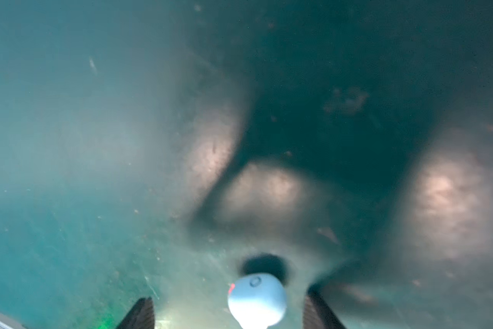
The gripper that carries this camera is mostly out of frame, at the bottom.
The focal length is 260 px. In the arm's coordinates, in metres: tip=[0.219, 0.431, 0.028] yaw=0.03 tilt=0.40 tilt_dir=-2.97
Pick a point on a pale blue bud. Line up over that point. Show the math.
Pale blue bud: pixel (256, 301)
Spot straight below the gripper: (234, 281)
Error right in the picture ≈ 0.012 m
Error up in the picture ≈ 0.012 m, after correcting for the viewing angle (in raw pixels, the point is below the landing spot)
Picture right, in the arm's axes = (cos(yaw), sin(yaw)) = (cos(0.03), sin(0.03)) = (1.000, 0.030)
Picture up, in the arm's axes = (-sin(yaw), cos(yaw)) = (-0.030, 1.000)
Move = error right × picture right + error up × picture up = 0.012 × (1.000, 0.030) + 0.012 × (-0.030, 1.000) = (0.012, 0.012) m
Target = tip + move = (0.219, 0.431) + (0.012, 0.012) = (0.231, 0.443) m
Distance to move = √(0.012² + 0.012²) = 0.017 m
Lined up already (within 0.02 m)? 0.017 < 0.02, so yes
